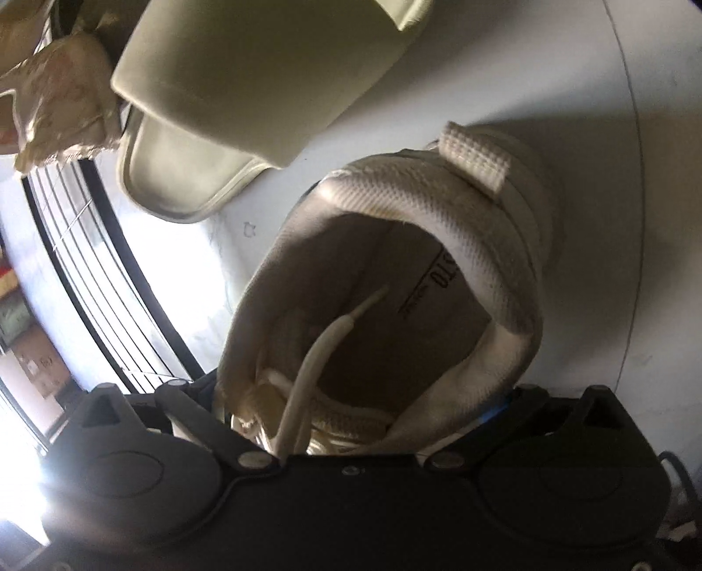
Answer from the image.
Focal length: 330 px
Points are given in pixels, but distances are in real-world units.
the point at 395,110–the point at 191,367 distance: 18.2 in
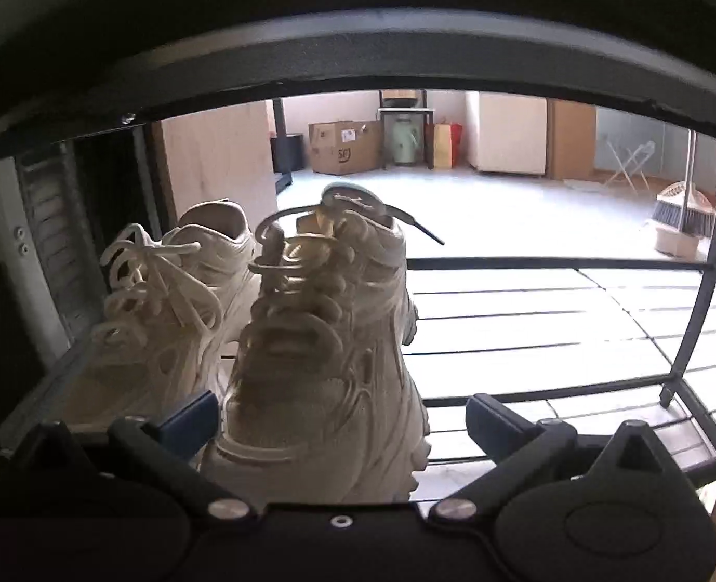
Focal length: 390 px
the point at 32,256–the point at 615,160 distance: 113.5 in
